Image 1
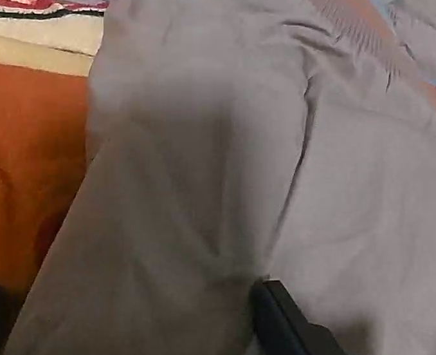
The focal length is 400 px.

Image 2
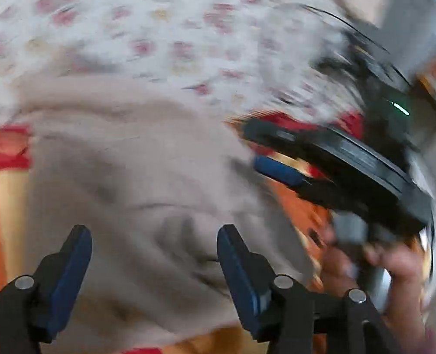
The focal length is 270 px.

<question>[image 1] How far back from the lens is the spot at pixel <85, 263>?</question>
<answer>96 mm.</answer>
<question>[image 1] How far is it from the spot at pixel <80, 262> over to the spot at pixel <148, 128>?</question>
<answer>46 mm.</answer>
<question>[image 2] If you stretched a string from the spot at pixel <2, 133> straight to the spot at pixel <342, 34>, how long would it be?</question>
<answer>833 mm.</answer>
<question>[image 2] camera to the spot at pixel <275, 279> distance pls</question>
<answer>88 mm.</answer>
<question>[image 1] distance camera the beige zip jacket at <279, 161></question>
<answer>126 mm.</answer>
